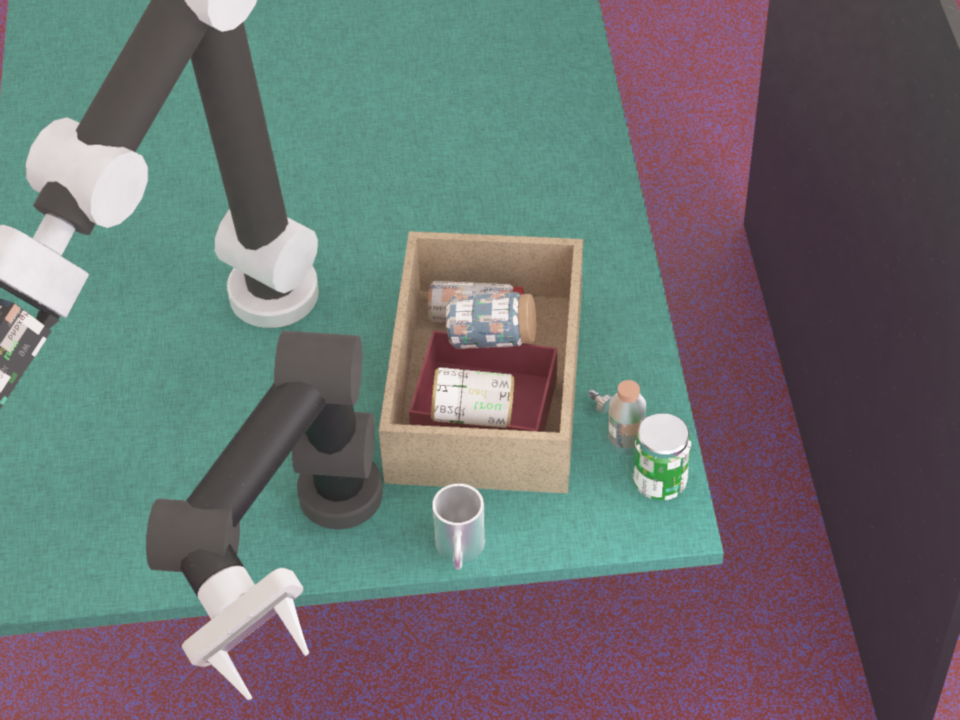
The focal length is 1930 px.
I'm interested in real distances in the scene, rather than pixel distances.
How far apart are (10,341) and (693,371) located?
1764 millimetres

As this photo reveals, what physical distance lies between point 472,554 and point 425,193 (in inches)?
28.20

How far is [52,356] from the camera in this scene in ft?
9.501

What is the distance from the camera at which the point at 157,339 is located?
291.3 cm

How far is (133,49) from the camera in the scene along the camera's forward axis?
243.0 cm

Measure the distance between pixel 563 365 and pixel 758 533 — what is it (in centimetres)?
88.8

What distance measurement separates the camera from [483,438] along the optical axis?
2.629 metres

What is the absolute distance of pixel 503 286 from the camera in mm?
2881

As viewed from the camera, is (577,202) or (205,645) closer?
(205,645)

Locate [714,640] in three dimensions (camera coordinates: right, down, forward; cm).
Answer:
(41.9, 50.1, 344.0)

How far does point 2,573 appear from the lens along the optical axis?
2.643 m

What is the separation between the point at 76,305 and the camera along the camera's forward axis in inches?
116.62

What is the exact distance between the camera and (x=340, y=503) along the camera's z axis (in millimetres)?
2663

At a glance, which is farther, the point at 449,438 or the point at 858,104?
the point at 858,104

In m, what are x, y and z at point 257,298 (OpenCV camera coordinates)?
(-0.337, -0.093, 2.915)

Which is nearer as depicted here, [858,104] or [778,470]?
[858,104]

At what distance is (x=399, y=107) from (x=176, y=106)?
0.377 meters
